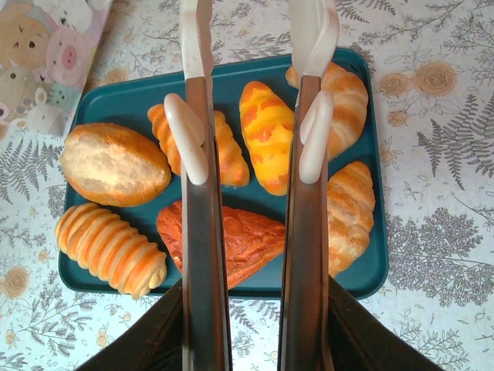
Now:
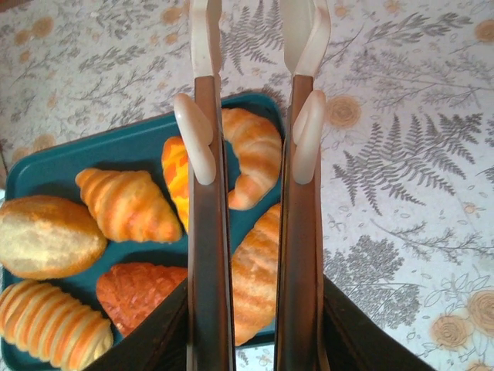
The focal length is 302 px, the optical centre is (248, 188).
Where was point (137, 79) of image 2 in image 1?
[218, 24]
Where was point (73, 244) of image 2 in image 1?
[142, 173]
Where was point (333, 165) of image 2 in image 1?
[417, 133]
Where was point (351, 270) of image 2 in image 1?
[422, 240]
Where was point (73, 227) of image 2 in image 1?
[144, 156]
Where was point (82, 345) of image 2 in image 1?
[140, 270]
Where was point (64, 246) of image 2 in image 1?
[133, 173]
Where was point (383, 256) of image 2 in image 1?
[459, 232]
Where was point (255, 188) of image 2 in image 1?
[336, 142]
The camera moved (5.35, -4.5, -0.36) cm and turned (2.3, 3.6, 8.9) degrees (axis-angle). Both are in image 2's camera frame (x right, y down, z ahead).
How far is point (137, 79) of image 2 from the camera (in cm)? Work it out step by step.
In image 1: (218, 24)
Lens distortion: small
With the camera's turn undone = (218, 24) rotated by (-2.3, -3.6, -8.9) degrees = (176, 46)
Parallax in x = 176 − 137 = 39 px
Pixels from centre = 176 − 248 = -72 px
Depth = (focal length × move right − pixels from centre × move ahead) / parallax = (302 × 5.35 − (-72) × (-0.36)) / 39 = (1615.7 − 25.92) / 39 = 1589.78 / 39 = 40.8 cm
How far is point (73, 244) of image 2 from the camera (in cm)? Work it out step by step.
In image 1: (142, 173)
Lens distortion: small
With the camera's turn undone = (142, 173) rotated by (-2.3, -3.6, -8.9) degrees = (120, 203)
Parallax in x = 120 − 73 = 47 px
Pixels from centre = 120 − 248 = -128 px
Depth = (focal length × move right − pixels from centre × move ahead) / parallax = (302 × 5.35 − (-128) × (-0.36)) / 47 = (1615.7 − 46.08) / 47 = 1569.62 / 47 = 33.4 cm
